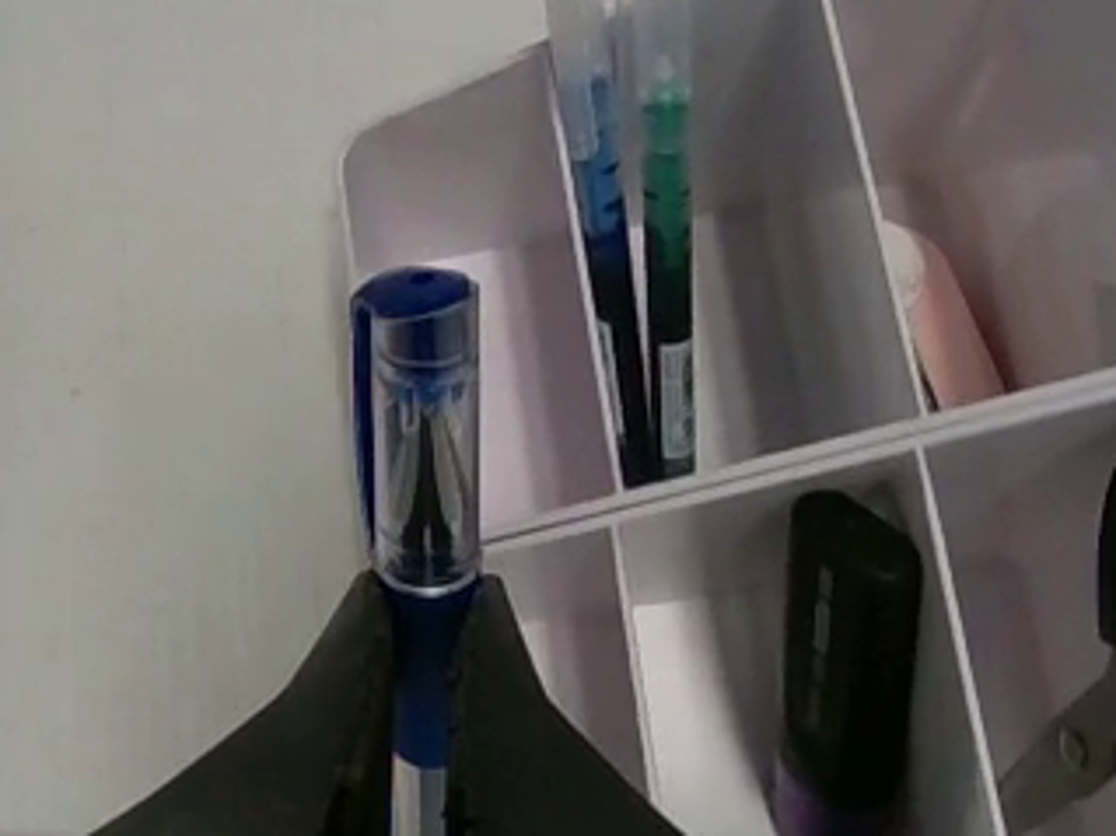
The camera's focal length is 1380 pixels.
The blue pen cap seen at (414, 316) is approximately 11 millimeters in width.
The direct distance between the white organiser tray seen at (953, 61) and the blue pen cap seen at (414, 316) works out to 211 millimeters.
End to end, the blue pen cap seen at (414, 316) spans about 32 millimeters.
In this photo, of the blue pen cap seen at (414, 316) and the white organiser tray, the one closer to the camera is the blue pen cap.
